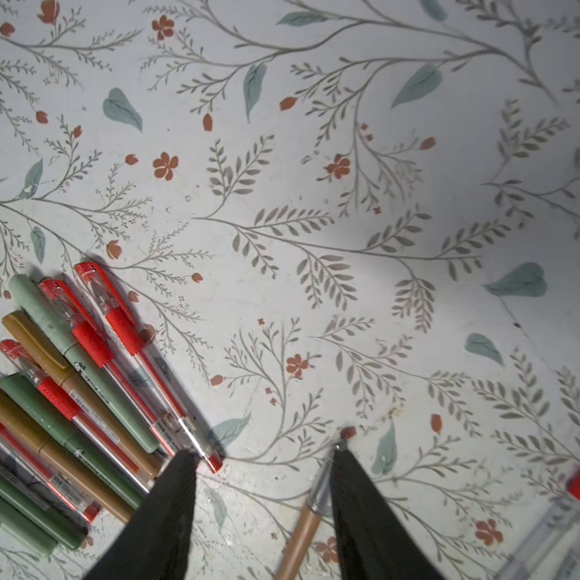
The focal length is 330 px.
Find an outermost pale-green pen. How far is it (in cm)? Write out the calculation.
Position in the image: (29, 298)
Edge pixels: (11, 277), (157, 445)
Apparent span = √((157 − 11)² + (445 − 277)²) = 223 px
True span ≈ 13.6 cm
Distance = focal length × true span ÷ apparent span = 330 × 13.6 ÷ 223 = 20.1 cm
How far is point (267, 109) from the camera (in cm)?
19.7
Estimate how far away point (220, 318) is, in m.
0.203
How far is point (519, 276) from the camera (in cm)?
18.1
